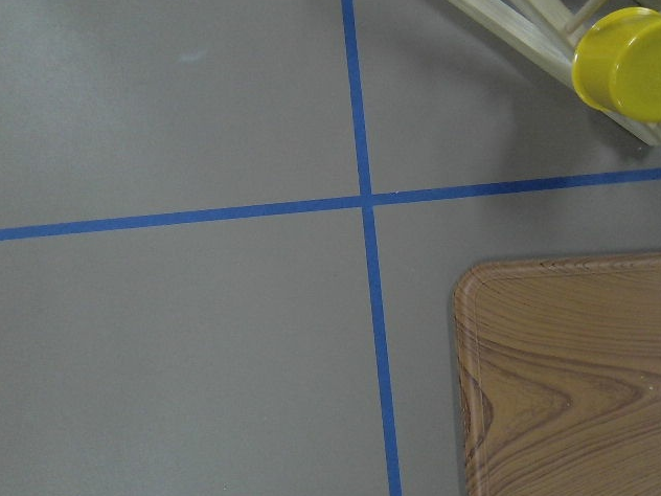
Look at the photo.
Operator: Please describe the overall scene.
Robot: The photo shows a grey surface divided by blue lines, viewed from above. A brown wood-grain board or tray with a rounded corner lies at the lower right. At the upper right, a yellow cup-like object appears beside pale rods or bars.
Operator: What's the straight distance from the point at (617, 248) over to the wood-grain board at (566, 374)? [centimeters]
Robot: approx. 11.7 cm
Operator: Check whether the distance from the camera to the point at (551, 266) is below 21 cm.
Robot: no
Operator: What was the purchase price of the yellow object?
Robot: The photo cannot show its price.
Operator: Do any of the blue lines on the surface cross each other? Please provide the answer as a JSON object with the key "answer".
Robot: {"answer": "yes"}
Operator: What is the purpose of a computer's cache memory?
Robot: Cache memory stores frequently used data so that the processor can access it more quickly.
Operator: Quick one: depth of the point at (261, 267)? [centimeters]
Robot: approx. 41.7 cm
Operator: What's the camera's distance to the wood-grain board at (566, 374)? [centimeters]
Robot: approx. 39.2 cm
